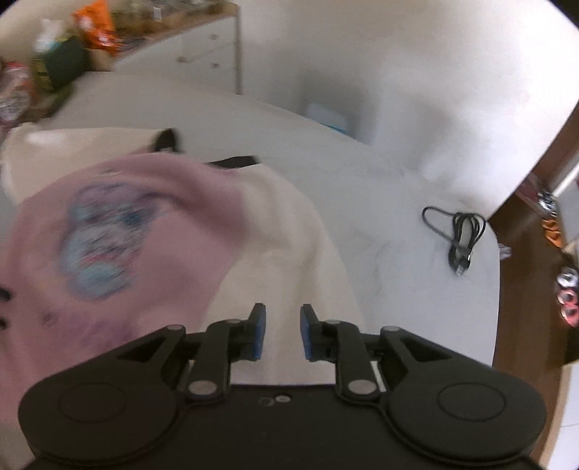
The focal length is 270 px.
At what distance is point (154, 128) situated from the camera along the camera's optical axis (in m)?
0.359

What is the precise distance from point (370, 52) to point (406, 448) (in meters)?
1.015

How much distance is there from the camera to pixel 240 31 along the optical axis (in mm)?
788

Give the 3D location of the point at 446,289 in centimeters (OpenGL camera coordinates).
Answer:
(19.3, -3.1, -27.3)

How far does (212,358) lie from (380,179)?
33.8cm

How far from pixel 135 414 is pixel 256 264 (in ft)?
0.602

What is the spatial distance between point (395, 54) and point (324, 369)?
94.3 cm

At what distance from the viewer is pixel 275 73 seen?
0.910 m

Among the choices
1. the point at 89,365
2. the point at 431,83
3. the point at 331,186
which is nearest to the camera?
the point at 89,365

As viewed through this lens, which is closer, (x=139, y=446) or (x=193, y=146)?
(x=139, y=446)

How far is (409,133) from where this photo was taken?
86.7 cm

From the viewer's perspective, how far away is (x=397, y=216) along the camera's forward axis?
12.32 inches

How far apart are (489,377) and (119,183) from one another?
0.362 m

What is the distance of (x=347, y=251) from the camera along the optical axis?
0.936 feet

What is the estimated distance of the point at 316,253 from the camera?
238mm

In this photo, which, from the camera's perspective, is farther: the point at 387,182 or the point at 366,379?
the point at 387,182

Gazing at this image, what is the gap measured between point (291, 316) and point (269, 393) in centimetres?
15.6

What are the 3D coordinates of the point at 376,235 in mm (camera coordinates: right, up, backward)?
(111, 30, -297)

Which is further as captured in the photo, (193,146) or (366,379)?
(193,146)

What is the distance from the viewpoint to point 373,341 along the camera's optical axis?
0.092 metres

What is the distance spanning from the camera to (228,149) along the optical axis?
34.3 centimetres

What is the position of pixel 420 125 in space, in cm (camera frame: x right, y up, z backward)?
(51.5, 49.9, -81.2)

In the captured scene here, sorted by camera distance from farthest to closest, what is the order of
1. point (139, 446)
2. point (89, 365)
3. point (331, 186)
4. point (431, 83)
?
point (431, 83) → point (331, 186) → point (89, 365) → point (139, 446)
